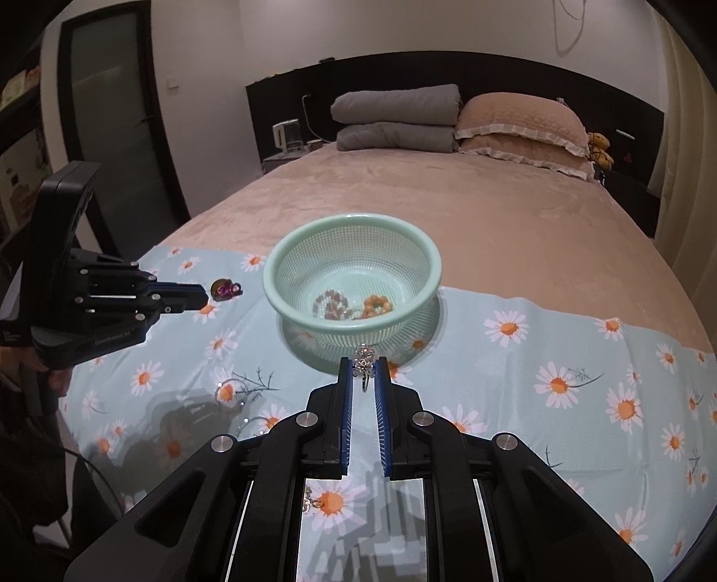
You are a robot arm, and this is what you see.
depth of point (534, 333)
Somewhere near 28.3 centimeters.

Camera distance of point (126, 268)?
It's about 16.7 centimeters away.

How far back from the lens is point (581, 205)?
59.3 centimeters.

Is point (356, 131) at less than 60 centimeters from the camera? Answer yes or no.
no

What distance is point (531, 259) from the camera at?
Around 40.6 centimeters.

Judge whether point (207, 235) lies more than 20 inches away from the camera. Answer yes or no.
yes

